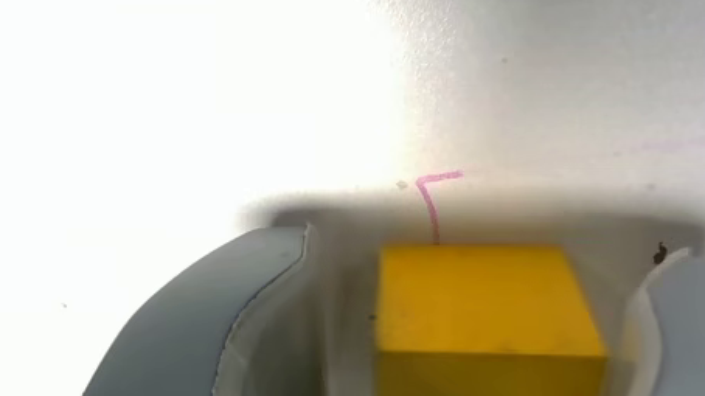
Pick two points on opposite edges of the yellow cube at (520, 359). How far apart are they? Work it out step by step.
Actual size: about 3.8 cm
Opposite edges: (378, 359), (604, 359)
Size in pixels = 604 - 378 = 226 px
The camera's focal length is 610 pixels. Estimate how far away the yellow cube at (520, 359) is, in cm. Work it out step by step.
Distance = focal length * actual size / size in pixels = 610 * 3.8 / 226 = 10.3 cm
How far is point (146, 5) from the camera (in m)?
0.12
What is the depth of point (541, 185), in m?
0.13
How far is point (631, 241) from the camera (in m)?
0.13
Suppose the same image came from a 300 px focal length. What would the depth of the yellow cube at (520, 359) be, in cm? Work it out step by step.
Distance = focal length * actual size / size in pixels = 300 * 3.8 / 226 = 5.0 cm
